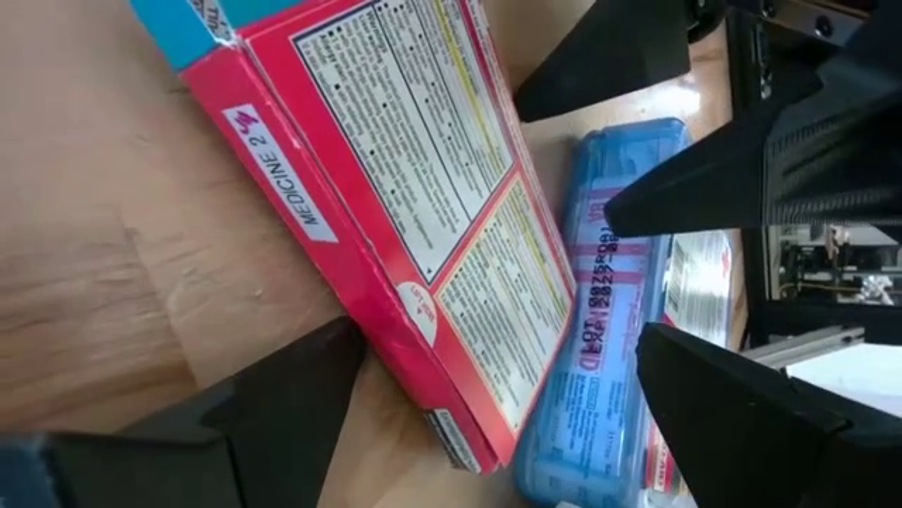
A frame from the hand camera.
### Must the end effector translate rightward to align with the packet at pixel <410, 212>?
no

